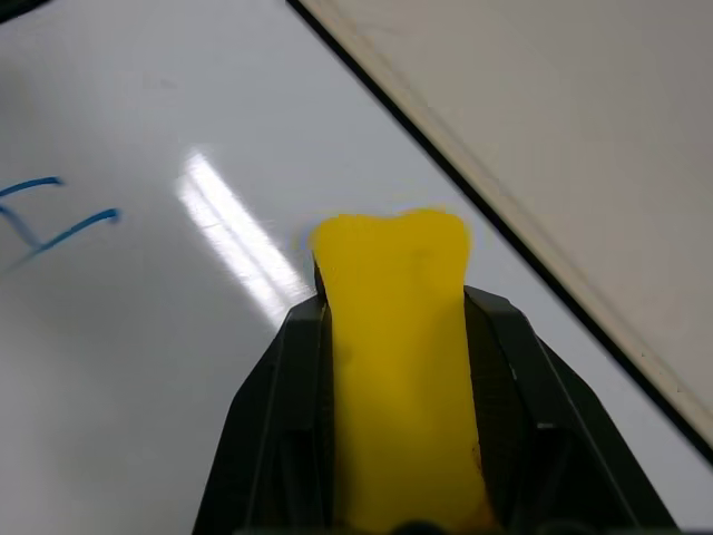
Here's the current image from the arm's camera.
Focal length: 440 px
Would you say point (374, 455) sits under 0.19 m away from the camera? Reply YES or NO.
YES

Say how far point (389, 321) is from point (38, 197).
My estimate is 0.099 m.

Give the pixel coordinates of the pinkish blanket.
No pinkish blanket in view, so I can't say.

